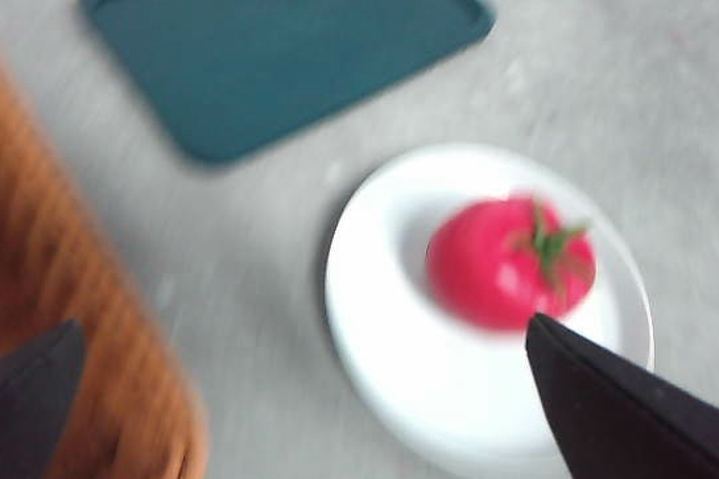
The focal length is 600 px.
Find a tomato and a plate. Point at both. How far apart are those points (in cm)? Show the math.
Tomato: pixel (508, 263), depth ≈ 28.5 cm
Plate: pixel (377, 309), depth ≈ 33.1 cm
Difference in the image plane ≈ 6.5 cm
Depth difference = 33.1 − 28.5 = 4.6 cm
Straight-line distance = √(difference in the image plane² + depth difference²) = √(6.5² + 4.6²) = 8.0 cm
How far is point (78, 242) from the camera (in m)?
0.259
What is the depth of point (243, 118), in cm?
37.6
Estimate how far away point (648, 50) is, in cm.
47.6
